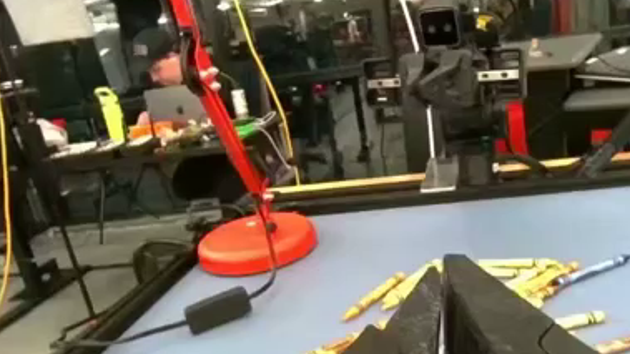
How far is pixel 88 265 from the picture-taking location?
346.5 centimetres

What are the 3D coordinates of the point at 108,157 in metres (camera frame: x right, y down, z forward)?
(-0.826, -0.079, 2.293)

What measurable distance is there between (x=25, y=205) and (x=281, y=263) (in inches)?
102.33

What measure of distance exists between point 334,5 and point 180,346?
3.405m

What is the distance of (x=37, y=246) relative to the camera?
10.666 ft

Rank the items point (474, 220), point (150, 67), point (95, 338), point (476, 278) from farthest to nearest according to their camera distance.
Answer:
1. point (150, 67)
2. point (474, 220)
3. point (95, 338)
4. point (476, 278)

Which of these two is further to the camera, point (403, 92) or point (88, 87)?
point (88, 87)

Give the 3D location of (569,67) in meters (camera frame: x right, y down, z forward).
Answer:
(0.487, -0.211, 0.984)

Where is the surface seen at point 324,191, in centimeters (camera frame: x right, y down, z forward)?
(1.9, 2.5, 87.5)

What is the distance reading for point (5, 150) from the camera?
2.334 m

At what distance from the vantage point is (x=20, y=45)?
3.551 meters

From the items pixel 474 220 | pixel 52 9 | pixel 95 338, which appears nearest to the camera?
pixel 95 338

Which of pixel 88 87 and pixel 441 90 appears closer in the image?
pixel 441 90

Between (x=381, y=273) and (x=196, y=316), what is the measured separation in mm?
190

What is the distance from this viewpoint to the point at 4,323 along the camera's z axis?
2.838 m

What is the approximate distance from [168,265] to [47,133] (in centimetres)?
212.6

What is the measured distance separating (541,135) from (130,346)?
0.831 m

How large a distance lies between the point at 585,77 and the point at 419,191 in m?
0.484

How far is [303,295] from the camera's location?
0.554m

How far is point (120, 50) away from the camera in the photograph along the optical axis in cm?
361.3

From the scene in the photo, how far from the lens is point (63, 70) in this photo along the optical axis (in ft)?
11.870

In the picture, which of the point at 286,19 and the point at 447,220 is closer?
the point at 447,220

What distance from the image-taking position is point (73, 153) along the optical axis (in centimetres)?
238.7
